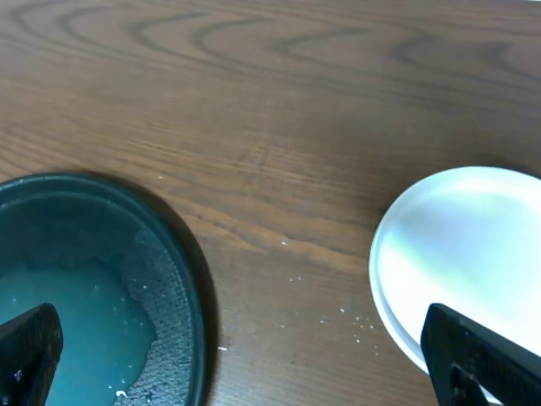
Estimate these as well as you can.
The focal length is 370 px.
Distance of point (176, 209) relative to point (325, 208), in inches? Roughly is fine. Estimated: 6 in.
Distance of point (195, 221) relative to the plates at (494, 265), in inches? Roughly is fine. Estimated: 11 in.
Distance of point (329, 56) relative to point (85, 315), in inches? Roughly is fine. Estimated: 15 in.
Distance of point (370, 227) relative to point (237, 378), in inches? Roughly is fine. Estimated: 7 in.
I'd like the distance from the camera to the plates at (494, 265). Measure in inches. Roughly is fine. 13 in.
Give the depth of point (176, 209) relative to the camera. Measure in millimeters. 373 mm from the camera.
